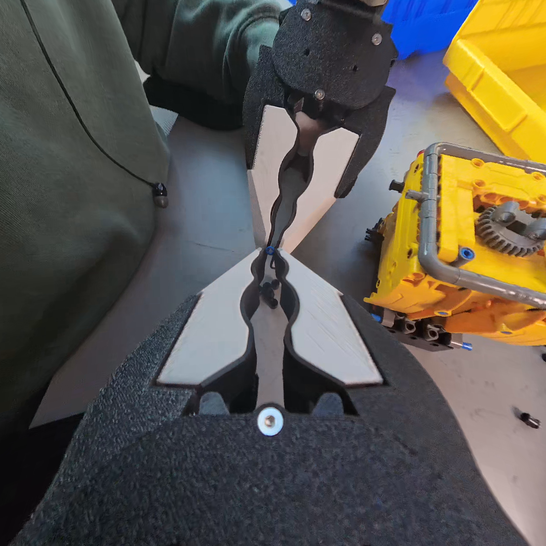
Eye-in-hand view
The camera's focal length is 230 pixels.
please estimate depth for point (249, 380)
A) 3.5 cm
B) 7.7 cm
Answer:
B
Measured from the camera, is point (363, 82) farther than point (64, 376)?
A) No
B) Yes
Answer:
A
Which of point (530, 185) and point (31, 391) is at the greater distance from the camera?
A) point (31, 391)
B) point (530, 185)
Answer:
A
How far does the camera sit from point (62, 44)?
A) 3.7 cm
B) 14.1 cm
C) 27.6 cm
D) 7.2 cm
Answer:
B
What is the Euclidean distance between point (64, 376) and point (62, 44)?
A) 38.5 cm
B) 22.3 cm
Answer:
B
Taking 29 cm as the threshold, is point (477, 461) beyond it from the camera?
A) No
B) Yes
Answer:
A
